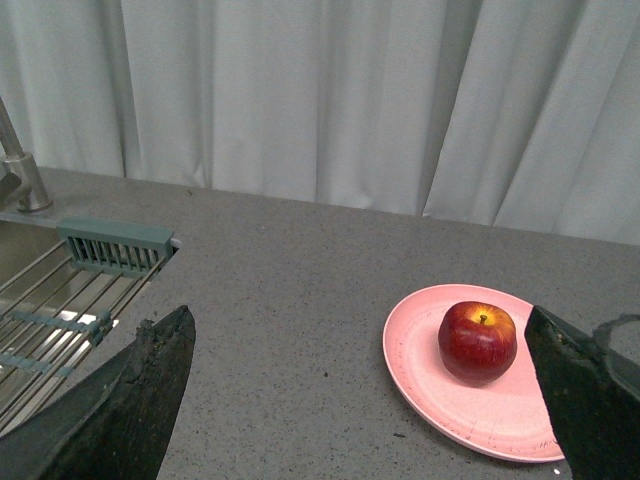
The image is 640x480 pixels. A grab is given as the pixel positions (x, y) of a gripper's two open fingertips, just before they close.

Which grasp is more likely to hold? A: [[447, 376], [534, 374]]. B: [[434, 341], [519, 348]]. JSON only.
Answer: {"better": "B", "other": "slips"}

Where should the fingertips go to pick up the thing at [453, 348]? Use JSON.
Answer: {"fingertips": [[434, 324], [522, 359]]}

